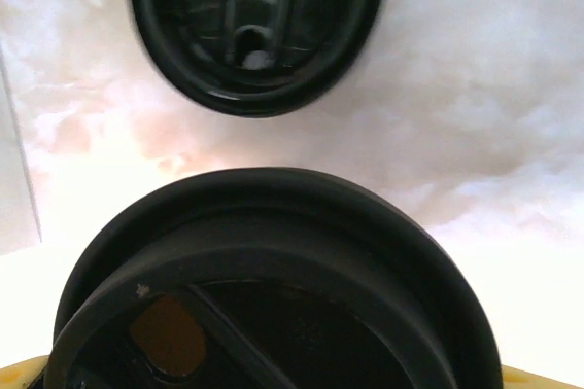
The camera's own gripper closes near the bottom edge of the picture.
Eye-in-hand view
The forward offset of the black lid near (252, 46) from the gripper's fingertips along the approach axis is 0.099 m.
